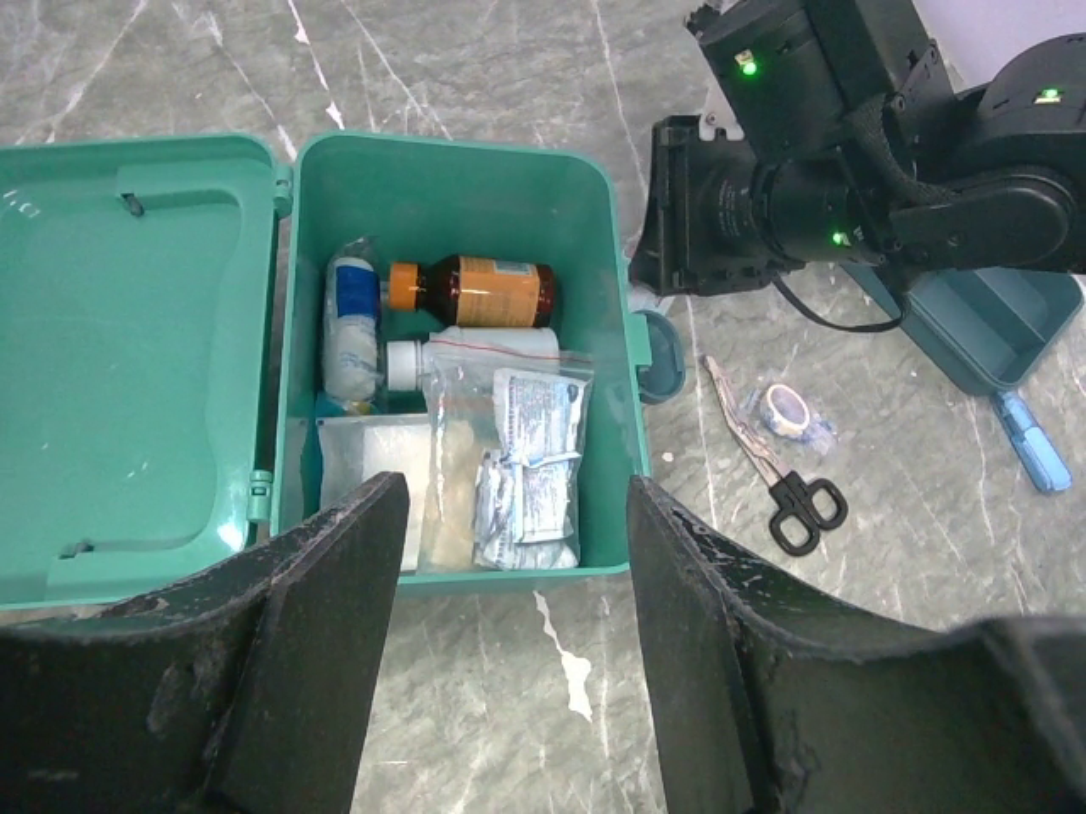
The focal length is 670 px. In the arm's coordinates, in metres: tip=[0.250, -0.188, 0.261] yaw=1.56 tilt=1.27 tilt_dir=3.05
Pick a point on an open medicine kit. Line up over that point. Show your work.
Open medicine kit: pixel (459, 187)
Going straight down, the gripper lands at: (470, 576)
Gap right in the image ≈ -0.013 m
Gap up in the image ≈ 0.210 m
Image right, in the arm's axes = (cos(yaw), sin(yaw)) = (cos(1.56), sin(1.56)) = (0.011, 1.000)
Image up, in the arm's axes = (-sin(yaw), cos(yaw)) = (-1.000, 0.011)
Move = gap right * image right + gap up * image up = -0.013 * (0.011, 1.000) + 0.210 * (-1.000, 0.011) = (-0.210, -0.011) m
New position = tip + move = (0.250, -0.188) + (-0.210, -0.011) = (0.040, -0.199) m
Distance to move = sqrt((-0.210)^2 + (-0.011)^2) = 0.210 m
Lined up already (within 0.02 m)? 0.210 >= 0.02, so no
